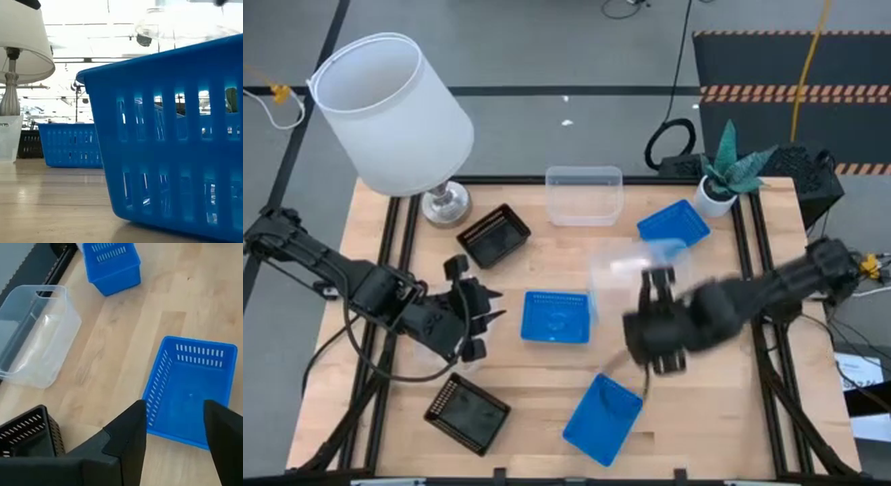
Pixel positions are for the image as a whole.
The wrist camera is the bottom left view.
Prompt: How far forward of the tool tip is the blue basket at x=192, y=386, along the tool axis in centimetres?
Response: 24.1 cm

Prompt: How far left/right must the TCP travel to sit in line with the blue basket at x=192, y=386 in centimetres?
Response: 4.9 cm right

